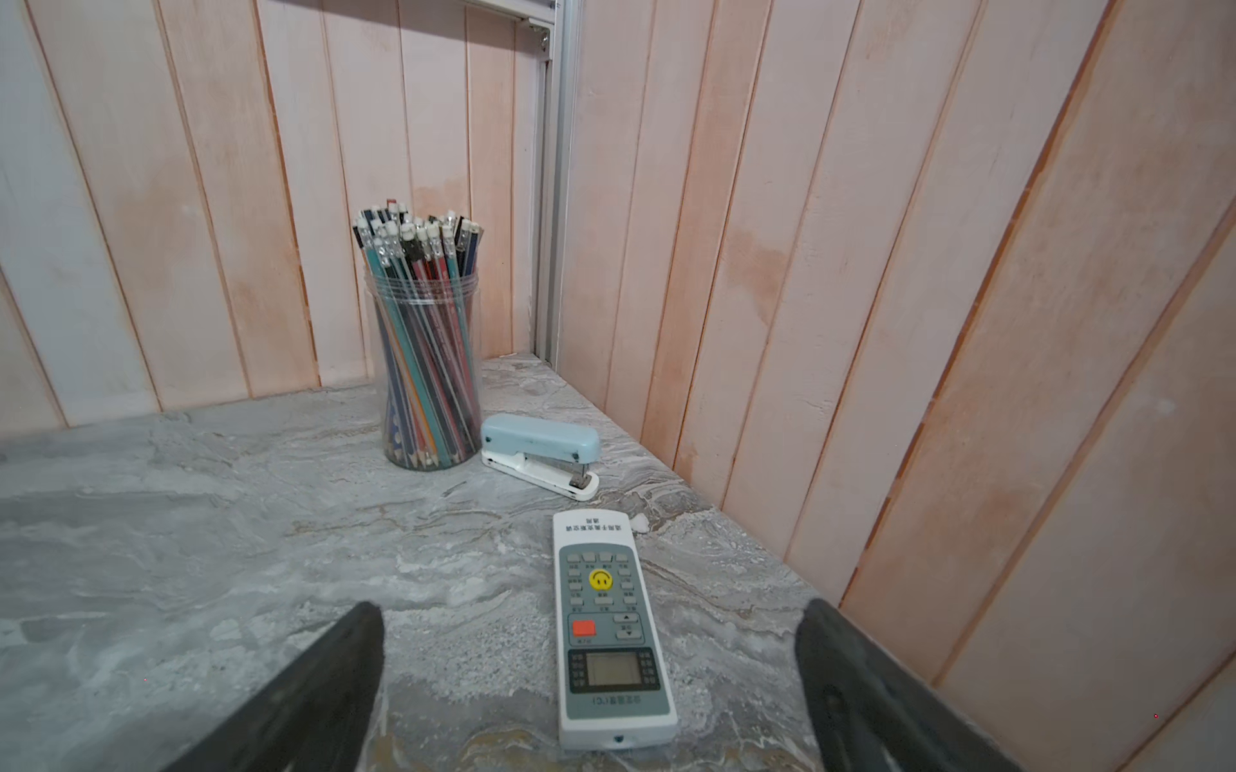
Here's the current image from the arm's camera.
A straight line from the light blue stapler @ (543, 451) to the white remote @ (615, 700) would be 170 mm long.
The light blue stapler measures 51 mm across.
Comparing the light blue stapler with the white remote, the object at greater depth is the light blue stapler.
